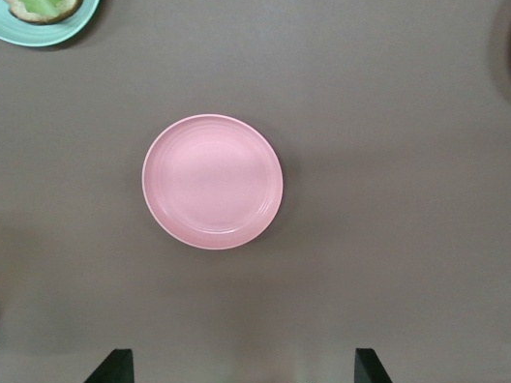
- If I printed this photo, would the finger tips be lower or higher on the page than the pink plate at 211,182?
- In the photo, the finger tips appear lower than the pink plate at 211,182.
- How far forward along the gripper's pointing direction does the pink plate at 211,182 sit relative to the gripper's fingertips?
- The pink plate at 211,182 is 0.394 meters ahead.
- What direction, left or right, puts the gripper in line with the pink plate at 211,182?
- I'd say left.
